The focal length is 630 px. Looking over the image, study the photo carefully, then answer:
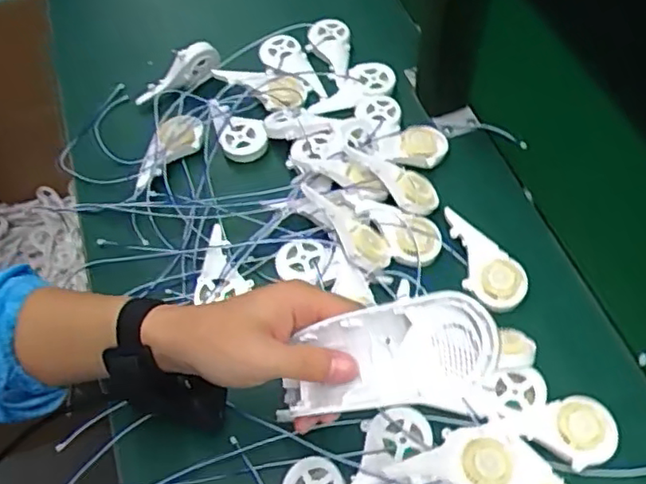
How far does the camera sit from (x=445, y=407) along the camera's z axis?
46.5cm

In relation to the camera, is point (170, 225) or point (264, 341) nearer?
point (264, 341)

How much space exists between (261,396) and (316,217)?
0.161 meters

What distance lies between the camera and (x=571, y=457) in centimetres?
43.3

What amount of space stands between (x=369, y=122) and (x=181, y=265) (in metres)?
0.220

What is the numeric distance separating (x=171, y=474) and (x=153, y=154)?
0.288 meters

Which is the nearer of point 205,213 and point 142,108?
point 205,213

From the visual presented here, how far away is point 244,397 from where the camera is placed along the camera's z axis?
46.7 cm

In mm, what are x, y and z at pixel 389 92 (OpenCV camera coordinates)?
(67, -149, 630)

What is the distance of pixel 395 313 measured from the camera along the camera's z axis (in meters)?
0.338

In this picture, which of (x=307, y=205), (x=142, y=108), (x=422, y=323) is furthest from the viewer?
(x=142, y=108)

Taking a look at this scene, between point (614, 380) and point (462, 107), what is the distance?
0.297 meters

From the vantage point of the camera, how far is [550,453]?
1.433 feet

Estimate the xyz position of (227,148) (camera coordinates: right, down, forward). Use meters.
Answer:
(-0.090, -0.088, 0.593)

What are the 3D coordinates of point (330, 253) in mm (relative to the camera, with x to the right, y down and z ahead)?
(7, 10, 524)

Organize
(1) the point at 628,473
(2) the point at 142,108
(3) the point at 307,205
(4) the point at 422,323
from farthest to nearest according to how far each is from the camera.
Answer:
(2) the point at 142,108 > (3) the point at 307,205 > (1) the point at 628,473 > (4) the point at 422,323

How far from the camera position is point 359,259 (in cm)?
50.4

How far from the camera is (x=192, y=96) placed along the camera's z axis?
0.624 m

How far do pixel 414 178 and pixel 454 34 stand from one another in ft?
0.508

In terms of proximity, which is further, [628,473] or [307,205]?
[307,205]

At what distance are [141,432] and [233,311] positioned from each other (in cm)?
15.6

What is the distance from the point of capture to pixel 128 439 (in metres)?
0.464

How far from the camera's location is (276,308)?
1.221ft
